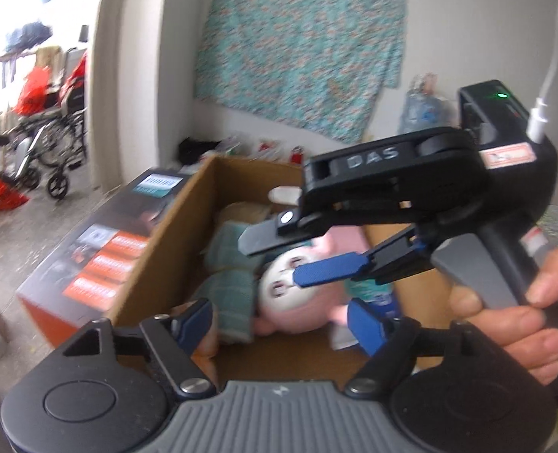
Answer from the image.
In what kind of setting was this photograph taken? It was taken indoors, in a room with pale walls and a grey floor.
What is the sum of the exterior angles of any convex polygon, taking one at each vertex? 360 degrees
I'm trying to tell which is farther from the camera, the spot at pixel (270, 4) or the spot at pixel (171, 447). The spot at pixel (270, 4)
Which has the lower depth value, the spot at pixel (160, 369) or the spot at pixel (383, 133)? The spot at pixel (160, 369)
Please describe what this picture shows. A black gripper device, with a hand visible at the right, is held over an open cardboard box containing soft-looking pink, white and teal items, with a wheelchair in the background.
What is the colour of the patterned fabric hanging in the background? Teal or blue-green
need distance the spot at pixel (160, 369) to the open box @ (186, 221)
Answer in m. 0.30 m
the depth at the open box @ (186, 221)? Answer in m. 0.35 m
